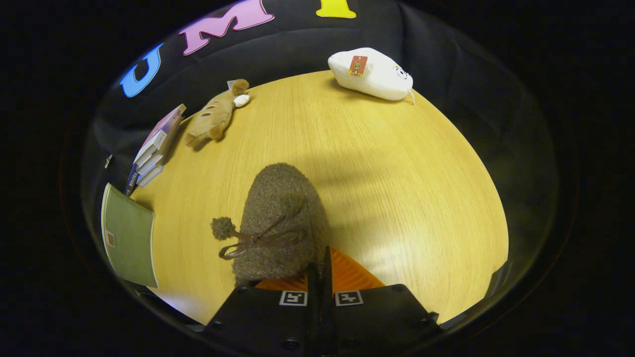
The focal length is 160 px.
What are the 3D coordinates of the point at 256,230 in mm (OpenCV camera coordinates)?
(-54, 43, 121)

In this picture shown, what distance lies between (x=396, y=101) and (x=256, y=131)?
0.309 m

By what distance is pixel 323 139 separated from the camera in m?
0.260

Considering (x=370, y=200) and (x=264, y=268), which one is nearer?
(x=264, y=268)

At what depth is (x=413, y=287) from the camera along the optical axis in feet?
0.456

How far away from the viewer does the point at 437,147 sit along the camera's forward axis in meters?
0.219

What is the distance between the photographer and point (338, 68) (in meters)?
0.251

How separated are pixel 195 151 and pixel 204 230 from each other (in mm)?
241

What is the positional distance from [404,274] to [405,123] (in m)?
0.282

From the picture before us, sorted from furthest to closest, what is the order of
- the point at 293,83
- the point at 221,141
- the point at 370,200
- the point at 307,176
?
the point at 293,83 → the point at 221,141 → the point at 307,176 → the point at 370,200

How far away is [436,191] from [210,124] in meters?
0.453

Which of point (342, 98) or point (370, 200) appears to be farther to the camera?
point (342, 98)

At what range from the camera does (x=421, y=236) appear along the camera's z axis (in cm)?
16.8

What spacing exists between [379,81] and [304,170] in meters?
0.237

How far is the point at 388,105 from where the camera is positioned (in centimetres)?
28.1

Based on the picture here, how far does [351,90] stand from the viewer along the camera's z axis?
32.6 centimetres

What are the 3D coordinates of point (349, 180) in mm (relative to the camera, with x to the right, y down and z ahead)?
(37, -6, 218)

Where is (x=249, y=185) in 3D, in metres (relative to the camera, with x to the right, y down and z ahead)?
(-0.115, 0.002, 0.239)

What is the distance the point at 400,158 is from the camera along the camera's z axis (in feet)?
0.727

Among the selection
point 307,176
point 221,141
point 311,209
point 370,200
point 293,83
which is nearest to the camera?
point 311,209

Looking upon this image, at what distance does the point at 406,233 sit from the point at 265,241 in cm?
16.2

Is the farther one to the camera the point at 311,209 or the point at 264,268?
the point at 311,209

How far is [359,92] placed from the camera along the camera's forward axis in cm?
31.7
